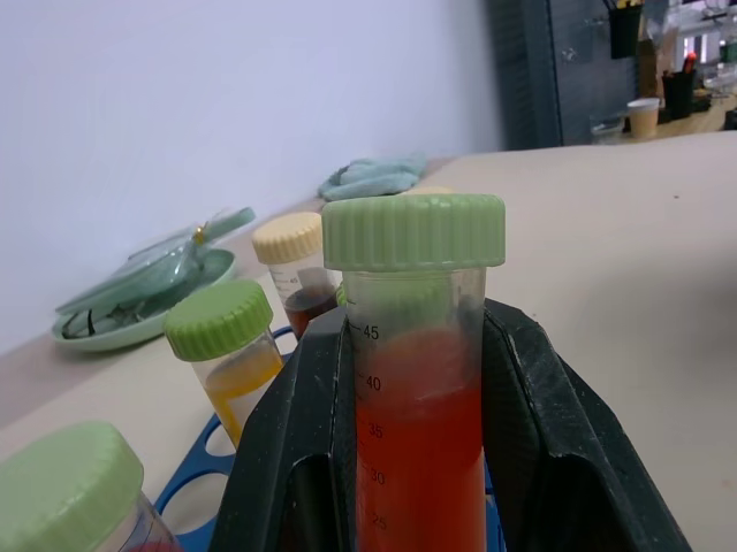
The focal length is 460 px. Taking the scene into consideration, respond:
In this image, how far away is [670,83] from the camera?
4.068 ft

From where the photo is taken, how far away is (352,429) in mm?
77

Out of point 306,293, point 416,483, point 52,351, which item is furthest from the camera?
point 52,351

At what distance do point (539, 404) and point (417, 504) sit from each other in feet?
0.12

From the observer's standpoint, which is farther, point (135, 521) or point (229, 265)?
point (229, 265)

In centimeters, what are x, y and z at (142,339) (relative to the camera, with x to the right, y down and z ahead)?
(-20.5, 5.7, 41.1)

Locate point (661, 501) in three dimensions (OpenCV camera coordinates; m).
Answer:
(0.035, 0.027, 0.054)

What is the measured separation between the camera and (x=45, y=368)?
0.42 metres

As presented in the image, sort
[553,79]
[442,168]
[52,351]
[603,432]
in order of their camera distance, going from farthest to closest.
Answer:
[553,79], [442,168], [52,351], [603,432]

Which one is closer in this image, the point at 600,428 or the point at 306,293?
the point at 600,428

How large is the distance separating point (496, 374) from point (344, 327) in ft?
0.09

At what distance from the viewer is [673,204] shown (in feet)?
1.33

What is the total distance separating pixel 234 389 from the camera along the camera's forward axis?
0.15 meters

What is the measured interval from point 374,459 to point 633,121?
1386mm

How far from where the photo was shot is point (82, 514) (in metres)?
0.08

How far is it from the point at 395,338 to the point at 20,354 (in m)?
0.54

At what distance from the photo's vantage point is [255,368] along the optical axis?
149mm

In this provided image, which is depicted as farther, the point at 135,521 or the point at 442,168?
the point at 442,168

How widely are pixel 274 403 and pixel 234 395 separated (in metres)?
0.09

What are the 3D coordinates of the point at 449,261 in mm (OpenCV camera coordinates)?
(13, -2, 74)

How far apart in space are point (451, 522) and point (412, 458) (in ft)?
0.06

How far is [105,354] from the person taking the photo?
0.42 m

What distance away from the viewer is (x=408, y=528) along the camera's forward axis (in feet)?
0.29
